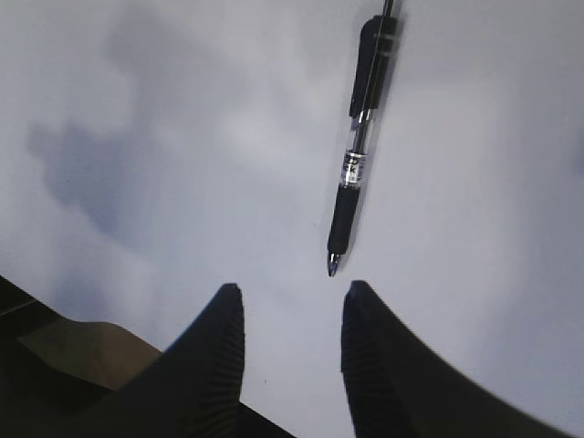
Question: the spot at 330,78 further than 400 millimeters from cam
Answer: No

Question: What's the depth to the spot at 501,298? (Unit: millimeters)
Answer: Estimated at 228 millimeters.

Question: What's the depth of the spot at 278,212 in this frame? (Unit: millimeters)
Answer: Maybe 269 millimeters.

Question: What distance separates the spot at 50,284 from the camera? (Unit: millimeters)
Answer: The spot at 50,284 sits about 384 millimeters away.

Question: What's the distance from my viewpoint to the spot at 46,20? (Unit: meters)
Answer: Its depth is about 0.309 meters.

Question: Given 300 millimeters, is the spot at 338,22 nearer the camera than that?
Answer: Yes

